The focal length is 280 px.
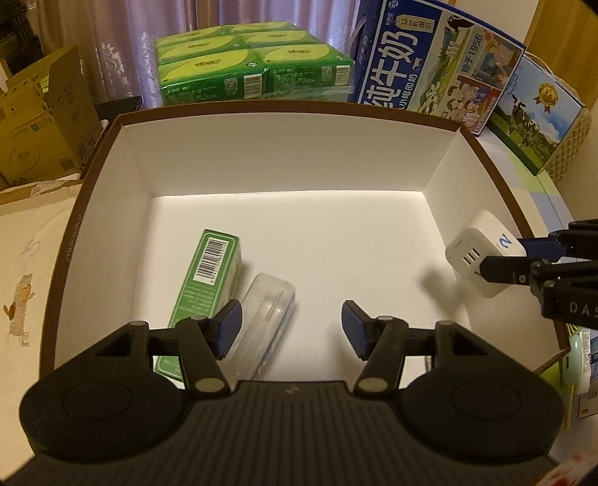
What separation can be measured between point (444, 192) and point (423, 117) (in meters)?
0.097

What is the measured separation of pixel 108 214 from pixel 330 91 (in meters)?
0.328

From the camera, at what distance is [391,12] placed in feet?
0.858

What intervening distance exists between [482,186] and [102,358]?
0.305 meters

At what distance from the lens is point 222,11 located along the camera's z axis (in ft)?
2.977

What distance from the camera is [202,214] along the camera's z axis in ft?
0.953

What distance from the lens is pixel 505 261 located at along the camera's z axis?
14.4 cm

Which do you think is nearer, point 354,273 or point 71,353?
point 71,353

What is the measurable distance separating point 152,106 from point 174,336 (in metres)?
1.594

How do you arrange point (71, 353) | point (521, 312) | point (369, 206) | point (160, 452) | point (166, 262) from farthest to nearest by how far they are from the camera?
point (369, 206) → point (166, 262) → point (521, 312) → point (71, 353) → point (160, 452)

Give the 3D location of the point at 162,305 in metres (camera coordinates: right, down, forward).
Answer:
(-0.121, 0.064, 0.235)

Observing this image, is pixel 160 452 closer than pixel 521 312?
Yes

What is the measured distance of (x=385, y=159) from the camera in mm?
282

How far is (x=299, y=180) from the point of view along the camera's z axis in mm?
301

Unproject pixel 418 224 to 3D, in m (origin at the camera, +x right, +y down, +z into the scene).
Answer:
(0.152, -0.016, 0.310)

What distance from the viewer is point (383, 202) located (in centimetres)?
32.2

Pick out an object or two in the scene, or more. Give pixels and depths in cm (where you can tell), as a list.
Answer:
- white box [283,150]: 26.2 cm
- green carton [203,288]: 18.8 cm
- clear plastic case [265,322]

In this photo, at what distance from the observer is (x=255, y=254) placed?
27.2 cm
